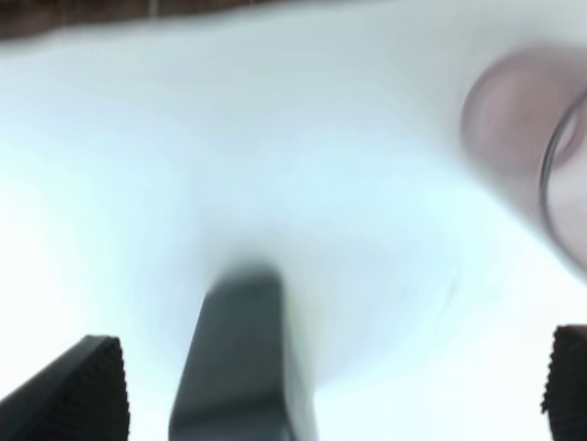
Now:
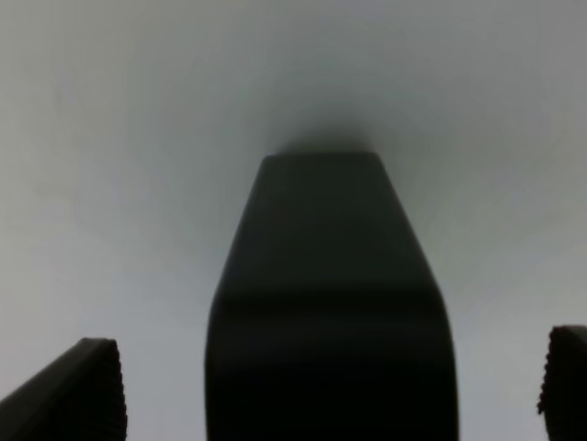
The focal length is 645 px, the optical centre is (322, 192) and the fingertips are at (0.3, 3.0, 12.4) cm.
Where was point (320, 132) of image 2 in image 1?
[242, 261]
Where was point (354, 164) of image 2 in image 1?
[262, 293]
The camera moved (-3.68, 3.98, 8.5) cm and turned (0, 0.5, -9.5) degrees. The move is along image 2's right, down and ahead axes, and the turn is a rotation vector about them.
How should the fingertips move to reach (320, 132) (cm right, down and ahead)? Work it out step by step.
Match in image 1: (242, 261)
Lens distortion: small
With the camera's turn undone = (242, 261) rotated by (0, -0.5, 9.5) degrees = (226, 246)
Parallax in y = 246 - 132 = 114 px
Pixels from centre = 246 - 192 = 54 px
Depth = (focal length × move down - pixels from centre × move ahead) / parallax = (645 × 3.98 - 54 × 8.5) / 114 = (2567.1 - 459) / 114 = 2108.1 / 114 = 18.5 cm
Right of the camera = (x - centre x) × depth / focal length = (320 - 322) × 18.5 / 645 = -0.1 cm
Down from the camera = (y - centre y) × depth / focal length = (132 - 192) × 18.5 / 645 = -1.7 cm
From the fingertips = (right, down, depth) - fingertips = (-0.1, -1.7, 18.5) - (0.3, 3.0, 12.4) = (-0.4, -4.7, 6.1) cm
Would closing now pinch that exact spot? no
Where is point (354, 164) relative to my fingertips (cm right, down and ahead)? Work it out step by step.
Match in image 1: (262, 293)
Lens distortion: small
With the camera's turn undone = (262, 293) rotated by (0, -0.5, 9.5) degrees = (240, 281)
Parallax in y = 281 - 164 = 117 px
Pixels from centre = 281 - 192 = 89 px
Depth = (focal length × move down - pixels from centre × move ahead) / parallax = (645 × 3.98 - 89 × 8.5) / 117 = (2567.1 - 756.5) / 117 = 1810.6 / 117 = 15.5 cm
Right of the camera = (x - centre x) × depth / focal length = (354 - 322) × 15.5 / 645 = 0.8 cm
Down from the camera = (y - centre y) × depth / focal length = (164 - 192) × 15.5 / 645 = -0.7 cm
From the fingertips = (right, down, depth) - fingertips = (0.8, -0.7, 15.5) - (0.3, 3.0, 12.4) = (0.5, -3.7, 3.1) cm
Would closing now pinch that exact spot? no
